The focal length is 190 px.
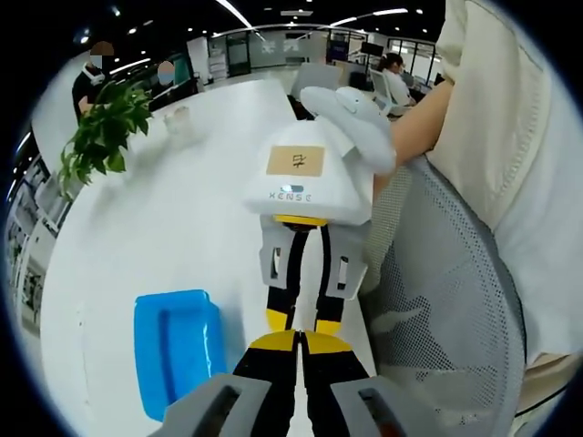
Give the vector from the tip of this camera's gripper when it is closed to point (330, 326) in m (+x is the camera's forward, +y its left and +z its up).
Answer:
(0.036, -0.021, -0.018)

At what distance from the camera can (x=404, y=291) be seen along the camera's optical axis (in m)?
0.234

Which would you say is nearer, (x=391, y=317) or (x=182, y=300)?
(x=182, y=300)

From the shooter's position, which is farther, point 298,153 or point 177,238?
point 177,238

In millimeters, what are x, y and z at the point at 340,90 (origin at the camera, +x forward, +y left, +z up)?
(66, -17, 65)

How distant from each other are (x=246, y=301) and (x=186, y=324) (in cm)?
9.8

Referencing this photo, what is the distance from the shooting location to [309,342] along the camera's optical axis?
91mm

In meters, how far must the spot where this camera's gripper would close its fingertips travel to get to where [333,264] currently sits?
0.053

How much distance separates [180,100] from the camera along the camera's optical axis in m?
0.989

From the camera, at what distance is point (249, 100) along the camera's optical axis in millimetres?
723

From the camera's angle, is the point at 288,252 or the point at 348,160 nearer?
the point at 348,160

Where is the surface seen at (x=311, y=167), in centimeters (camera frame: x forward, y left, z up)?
(7.7, -0.4, 2.9)

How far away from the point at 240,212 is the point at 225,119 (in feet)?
1.684

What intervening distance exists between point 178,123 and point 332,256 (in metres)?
0.574

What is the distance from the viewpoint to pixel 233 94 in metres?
0.841

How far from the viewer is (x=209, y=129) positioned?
1.774 ft

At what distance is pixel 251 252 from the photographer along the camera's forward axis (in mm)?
282

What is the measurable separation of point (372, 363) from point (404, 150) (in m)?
0.262

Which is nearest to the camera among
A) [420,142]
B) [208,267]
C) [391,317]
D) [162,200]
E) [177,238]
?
[420,142]

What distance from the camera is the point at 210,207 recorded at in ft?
1.097

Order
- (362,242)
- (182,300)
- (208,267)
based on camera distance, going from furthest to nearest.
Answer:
1. (208,267)
2. (182,300)
3. (362,242)

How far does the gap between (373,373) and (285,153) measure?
10.00 inches

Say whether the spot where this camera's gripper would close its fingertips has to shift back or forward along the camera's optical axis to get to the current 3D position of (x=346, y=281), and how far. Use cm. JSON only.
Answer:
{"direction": "forward", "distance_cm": 3.0}

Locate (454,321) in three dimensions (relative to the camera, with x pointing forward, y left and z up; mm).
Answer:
(159, -183, -101)

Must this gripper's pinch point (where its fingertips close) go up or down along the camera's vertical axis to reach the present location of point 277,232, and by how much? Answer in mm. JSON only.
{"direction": "up", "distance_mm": 62}

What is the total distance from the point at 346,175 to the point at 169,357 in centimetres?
30.1

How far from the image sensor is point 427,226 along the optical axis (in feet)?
0.668
